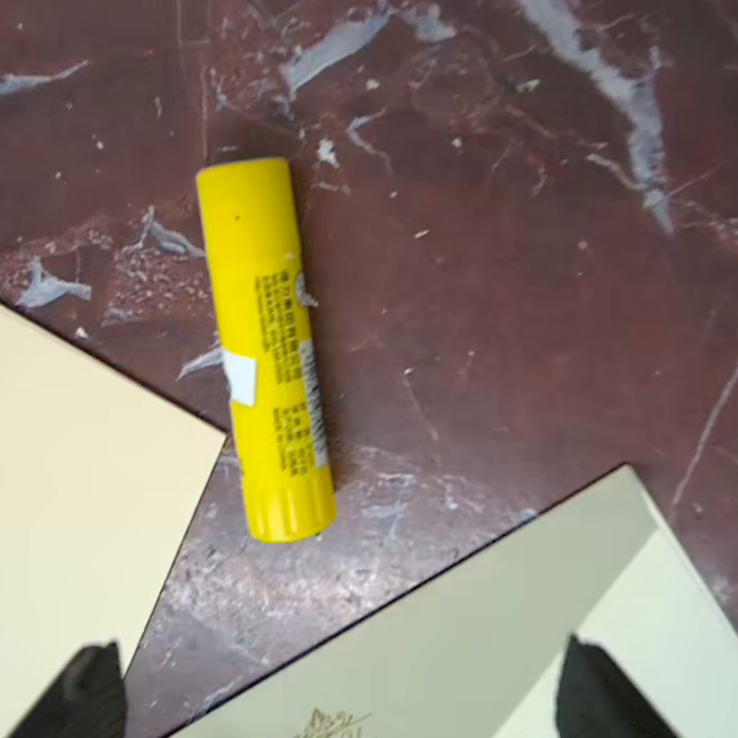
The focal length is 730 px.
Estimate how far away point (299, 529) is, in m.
0.199
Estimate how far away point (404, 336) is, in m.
0.211
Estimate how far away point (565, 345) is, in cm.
20.2
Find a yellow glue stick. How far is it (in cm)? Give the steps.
Location: (247, 192)
Opposite edges: (222, 357), (312, 344)
Size in the image = sqrt((312 - 222)**2 + (357 - 344)**2) = 91 px
Physical size ~ 2.5 cm
Depth = focal length * physical size / size in the image = 730 * 2.5 / 91 = 20.1 cm
